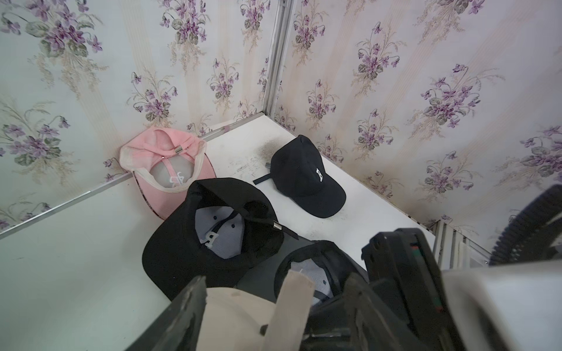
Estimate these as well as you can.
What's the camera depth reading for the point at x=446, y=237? 59.9 cm
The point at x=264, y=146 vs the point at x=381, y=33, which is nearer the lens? the point at x=381, y=33
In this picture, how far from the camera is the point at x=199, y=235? 42.0 cm
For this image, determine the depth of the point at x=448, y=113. 51.7 cm
